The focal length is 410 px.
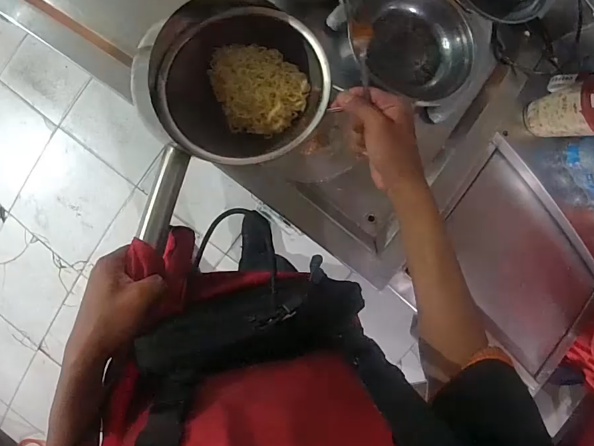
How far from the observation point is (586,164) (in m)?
0.59

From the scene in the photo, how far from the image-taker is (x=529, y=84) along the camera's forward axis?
62.3 centimetres

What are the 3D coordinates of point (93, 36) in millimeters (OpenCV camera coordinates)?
(-318, -307, 551)

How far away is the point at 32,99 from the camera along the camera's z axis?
4.262 feet

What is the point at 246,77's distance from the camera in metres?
0.45

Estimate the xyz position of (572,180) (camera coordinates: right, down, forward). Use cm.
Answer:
(53.0, -9.1, 65.6)

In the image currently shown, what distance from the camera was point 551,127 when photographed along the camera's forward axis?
567 millimetres

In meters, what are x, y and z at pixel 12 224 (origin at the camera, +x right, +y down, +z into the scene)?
(-1.112, -0.013, 1.332)

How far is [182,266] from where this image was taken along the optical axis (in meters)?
0.43

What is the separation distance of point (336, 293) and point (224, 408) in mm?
182

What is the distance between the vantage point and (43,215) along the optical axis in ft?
4.41

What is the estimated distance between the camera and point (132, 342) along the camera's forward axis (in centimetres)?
35.1

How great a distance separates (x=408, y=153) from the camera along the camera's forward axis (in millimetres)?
397
